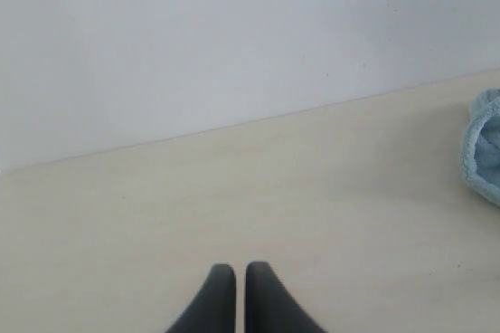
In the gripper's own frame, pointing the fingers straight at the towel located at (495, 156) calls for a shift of 24.0 centimetres to the right and 4.1 centimetres down.
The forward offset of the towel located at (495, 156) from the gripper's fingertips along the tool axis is 31.0 centimetres.
